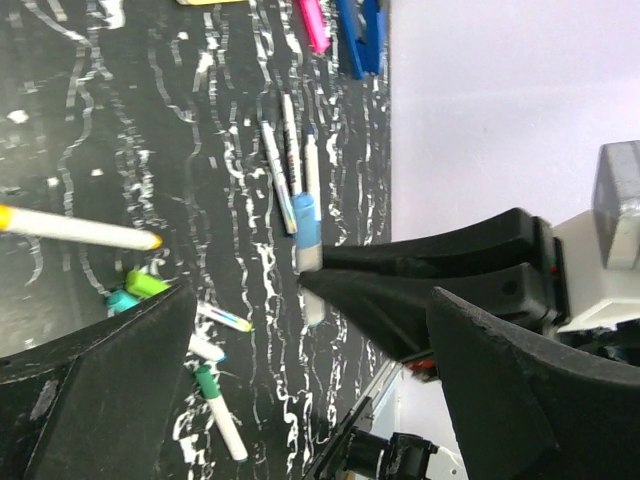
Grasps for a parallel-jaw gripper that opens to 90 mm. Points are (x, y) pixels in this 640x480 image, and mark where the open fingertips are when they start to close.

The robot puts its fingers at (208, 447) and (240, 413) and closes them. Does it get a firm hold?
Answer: Yes

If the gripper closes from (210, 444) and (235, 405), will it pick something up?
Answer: Yes

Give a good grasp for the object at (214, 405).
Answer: [[208, 433], [231, 405]]

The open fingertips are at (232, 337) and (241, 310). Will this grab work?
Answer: Yes

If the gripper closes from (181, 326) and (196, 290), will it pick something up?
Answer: No

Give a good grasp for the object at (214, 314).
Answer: [[217, 335], [229, 301]]

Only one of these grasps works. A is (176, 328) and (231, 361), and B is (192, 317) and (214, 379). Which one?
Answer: A

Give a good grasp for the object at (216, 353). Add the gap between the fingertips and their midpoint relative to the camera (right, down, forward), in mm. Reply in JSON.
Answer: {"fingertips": [[176, 334], [229, 361]], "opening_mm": 75, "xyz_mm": [-91, 90, 330]}

